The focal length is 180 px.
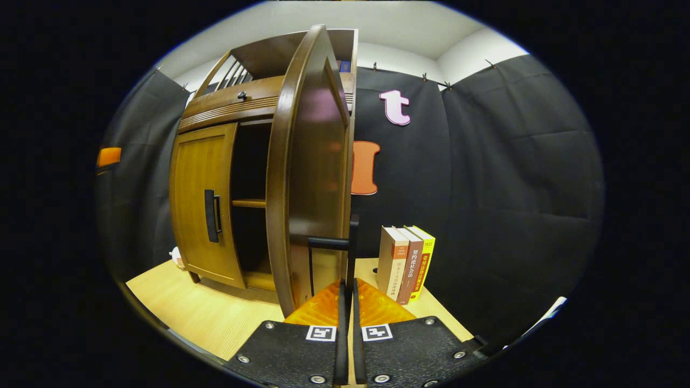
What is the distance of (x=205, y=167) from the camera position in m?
0.343

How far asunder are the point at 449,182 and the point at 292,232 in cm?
104.1

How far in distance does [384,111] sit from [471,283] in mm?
1231

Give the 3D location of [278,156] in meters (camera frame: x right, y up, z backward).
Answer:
(-0.047, 0.033, -0.109)

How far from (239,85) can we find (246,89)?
45 millimetres

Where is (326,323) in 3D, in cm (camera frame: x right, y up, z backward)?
(-1.1, -7.9, -7.1)

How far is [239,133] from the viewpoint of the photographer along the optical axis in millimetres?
356

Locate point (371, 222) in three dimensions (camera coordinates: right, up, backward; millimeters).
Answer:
(134, -146, -905)

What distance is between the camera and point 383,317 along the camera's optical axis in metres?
0.074

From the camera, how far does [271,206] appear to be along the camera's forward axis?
0.112 meters

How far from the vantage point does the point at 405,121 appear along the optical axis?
0.896 metres

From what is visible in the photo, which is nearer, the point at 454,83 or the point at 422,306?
the point at 422,306

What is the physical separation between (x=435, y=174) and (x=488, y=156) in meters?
0.354

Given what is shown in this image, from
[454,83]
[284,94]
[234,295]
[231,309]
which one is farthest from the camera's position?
[454,83]

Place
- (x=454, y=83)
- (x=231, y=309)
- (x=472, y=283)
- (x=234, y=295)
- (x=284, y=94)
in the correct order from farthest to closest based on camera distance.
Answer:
1. (x=454, y=83)
2. (x=472, y=283)
3. (x=234, y=295)
4. (x=231, y=309)
5. (x=284, y=94)

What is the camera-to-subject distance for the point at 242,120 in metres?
0.336

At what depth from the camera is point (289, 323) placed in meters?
0.069

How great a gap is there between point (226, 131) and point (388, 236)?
57.4 centimetres

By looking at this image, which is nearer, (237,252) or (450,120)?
(237,252)

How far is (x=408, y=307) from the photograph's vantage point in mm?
426

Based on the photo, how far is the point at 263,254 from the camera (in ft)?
2.095

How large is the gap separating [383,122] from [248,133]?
75.6 cm

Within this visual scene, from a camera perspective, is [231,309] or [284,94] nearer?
[284,94]
